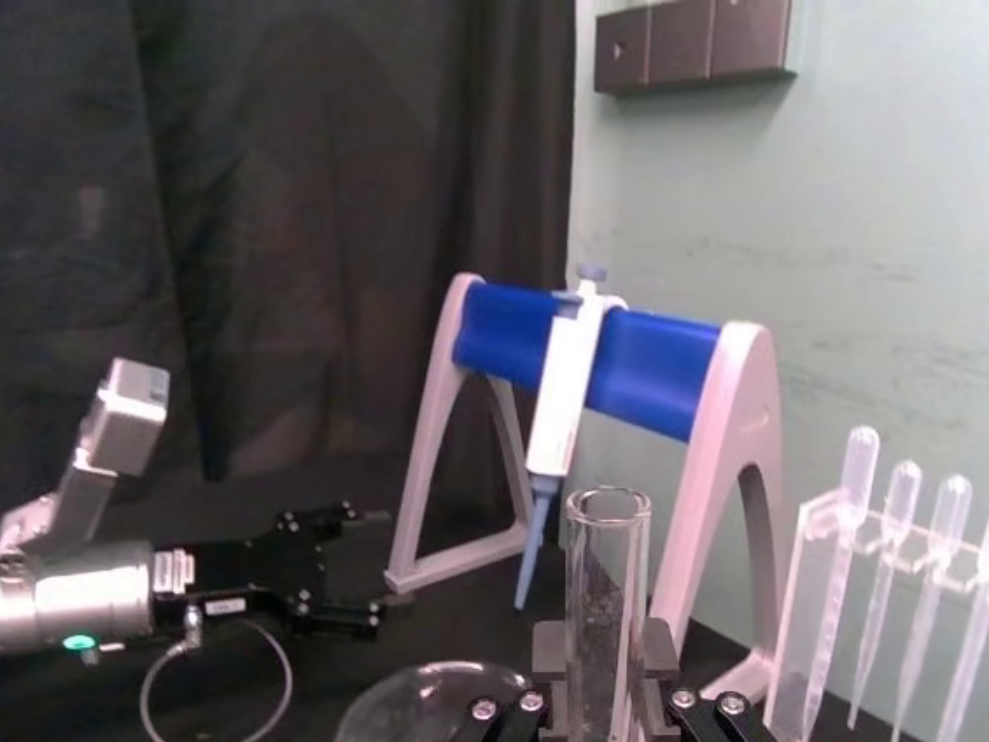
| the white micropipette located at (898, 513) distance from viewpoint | 34.5 centimeters |
